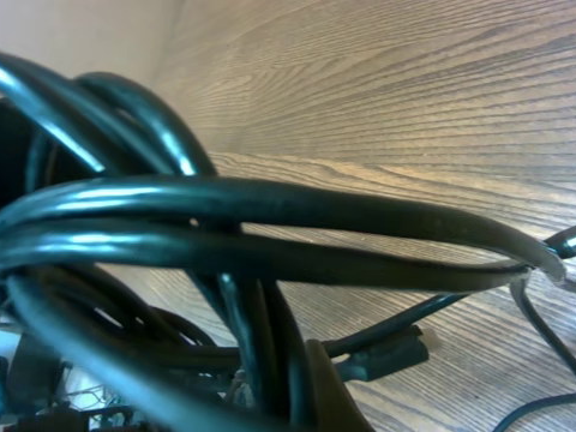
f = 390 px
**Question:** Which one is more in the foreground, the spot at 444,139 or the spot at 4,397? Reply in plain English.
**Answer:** Looks like the spot at 444,139.

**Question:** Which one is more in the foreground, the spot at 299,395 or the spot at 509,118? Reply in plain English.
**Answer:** Looks like the spot at 299,395.

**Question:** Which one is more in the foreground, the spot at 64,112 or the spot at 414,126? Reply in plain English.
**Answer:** Looks like the spot at 64,112.

